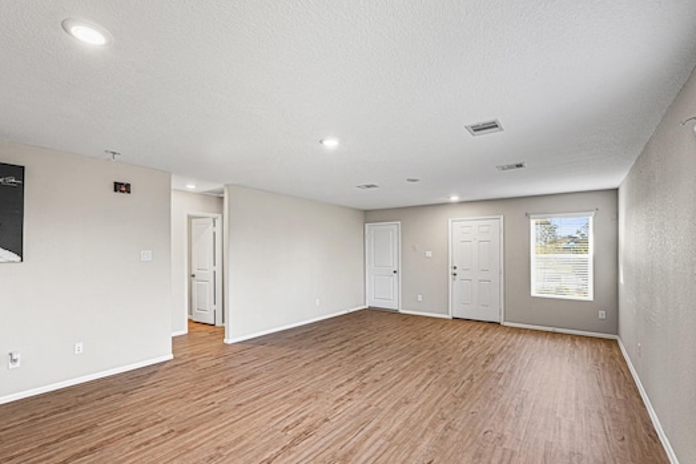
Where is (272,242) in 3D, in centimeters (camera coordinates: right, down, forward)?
(-134, 20, 586)

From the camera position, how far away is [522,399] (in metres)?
3.33

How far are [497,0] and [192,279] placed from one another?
6.50 m

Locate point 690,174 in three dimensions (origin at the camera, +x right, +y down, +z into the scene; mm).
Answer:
(1937, -319, 2117)

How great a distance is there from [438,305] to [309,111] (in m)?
5.88

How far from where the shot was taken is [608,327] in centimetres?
578

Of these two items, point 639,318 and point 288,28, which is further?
point 639,318

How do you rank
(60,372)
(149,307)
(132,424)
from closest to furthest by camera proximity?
(132,424) → (60,372) → (149,307)

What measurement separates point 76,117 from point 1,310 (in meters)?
1.96

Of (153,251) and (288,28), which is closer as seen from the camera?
(288,28)

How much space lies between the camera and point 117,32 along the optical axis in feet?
5.10

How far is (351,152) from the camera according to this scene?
3.54m

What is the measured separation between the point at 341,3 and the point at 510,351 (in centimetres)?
492

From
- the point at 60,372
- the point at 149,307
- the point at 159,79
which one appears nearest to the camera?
the point at 159,79

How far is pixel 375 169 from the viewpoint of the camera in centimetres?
430

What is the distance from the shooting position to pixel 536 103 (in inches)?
97.8

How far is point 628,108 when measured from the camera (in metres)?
2.61

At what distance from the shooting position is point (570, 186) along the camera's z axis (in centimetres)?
562

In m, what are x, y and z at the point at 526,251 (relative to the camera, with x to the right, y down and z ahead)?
(3.22, 0.38, 6.49)

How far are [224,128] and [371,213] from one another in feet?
19.1

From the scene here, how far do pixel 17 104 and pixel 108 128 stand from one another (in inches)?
22.6

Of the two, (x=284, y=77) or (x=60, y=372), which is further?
(x=60, y=372)

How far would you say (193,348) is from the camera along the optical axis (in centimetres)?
470
